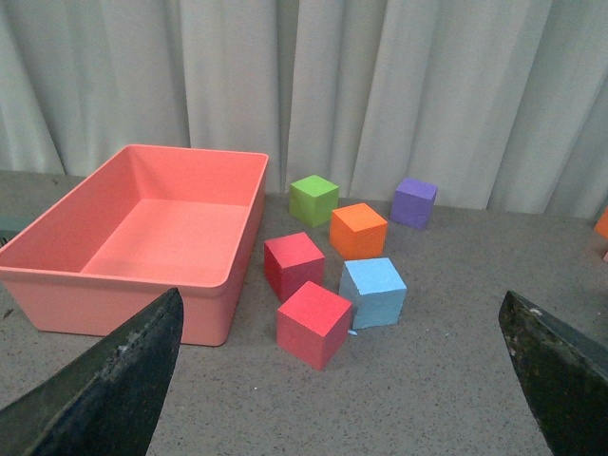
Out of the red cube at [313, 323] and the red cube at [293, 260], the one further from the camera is the red cube at [293, 260].
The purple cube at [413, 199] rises 6.5 centimeters from the tabletop.
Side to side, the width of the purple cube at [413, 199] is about 6.4 centimeters.
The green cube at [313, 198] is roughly 8.0 centimeters across.
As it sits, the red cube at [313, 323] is 6.0 centimeters tall.
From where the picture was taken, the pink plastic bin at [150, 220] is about 63.4 centimeters away.
